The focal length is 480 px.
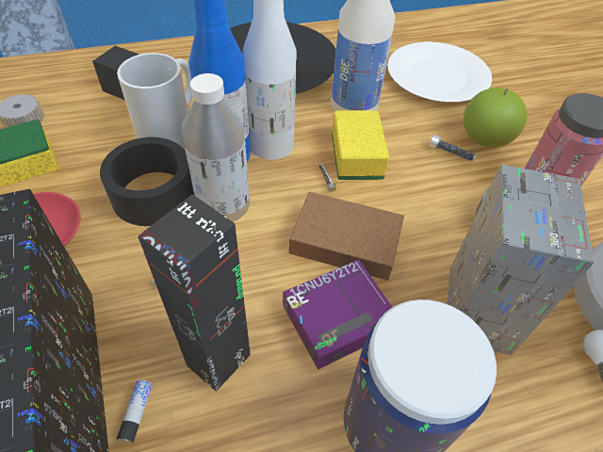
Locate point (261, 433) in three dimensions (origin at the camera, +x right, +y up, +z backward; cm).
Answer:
(-3.4, -17.9, -41.7)

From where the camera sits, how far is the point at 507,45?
0.824 metres

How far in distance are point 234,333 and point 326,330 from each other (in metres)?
0.093

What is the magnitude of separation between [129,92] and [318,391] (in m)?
0.386

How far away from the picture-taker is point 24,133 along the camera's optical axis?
0.588 m

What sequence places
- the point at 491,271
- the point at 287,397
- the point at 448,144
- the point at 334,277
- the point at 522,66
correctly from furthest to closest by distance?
the point at 522,66 > the point at 448,144 > the point at 334,277 > the point at 287,397 > the point at 491,271

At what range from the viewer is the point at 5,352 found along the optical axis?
28.9 cm

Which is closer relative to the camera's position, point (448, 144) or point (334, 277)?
point (334, 277)

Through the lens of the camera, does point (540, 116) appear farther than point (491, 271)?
Yes

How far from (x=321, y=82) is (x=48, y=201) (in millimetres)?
401

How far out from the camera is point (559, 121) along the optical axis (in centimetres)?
52.4

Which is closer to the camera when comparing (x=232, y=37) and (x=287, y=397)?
(x=287, y=397)

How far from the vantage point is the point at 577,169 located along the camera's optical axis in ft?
1.754

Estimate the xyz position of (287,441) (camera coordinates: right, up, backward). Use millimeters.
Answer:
(-12, -184, -414)

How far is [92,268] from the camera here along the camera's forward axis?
0.516m

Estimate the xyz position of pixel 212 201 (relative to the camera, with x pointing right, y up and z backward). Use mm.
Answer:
(-98, 27, -530)

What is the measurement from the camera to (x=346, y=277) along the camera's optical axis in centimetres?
48.6

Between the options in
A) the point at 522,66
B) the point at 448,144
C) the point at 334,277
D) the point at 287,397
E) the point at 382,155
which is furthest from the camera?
the point at 522,66

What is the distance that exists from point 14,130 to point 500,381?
0.613m

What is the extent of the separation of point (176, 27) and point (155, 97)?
2.130m

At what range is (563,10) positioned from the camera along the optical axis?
0.907 meters

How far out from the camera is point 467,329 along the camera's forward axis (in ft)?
1.061

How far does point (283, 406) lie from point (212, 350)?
0.096 meters
